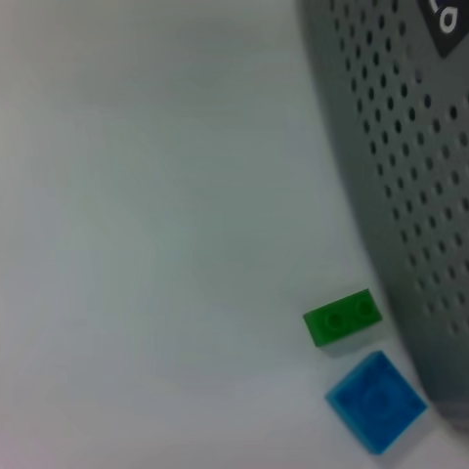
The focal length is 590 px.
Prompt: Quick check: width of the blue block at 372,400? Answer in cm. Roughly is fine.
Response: 3

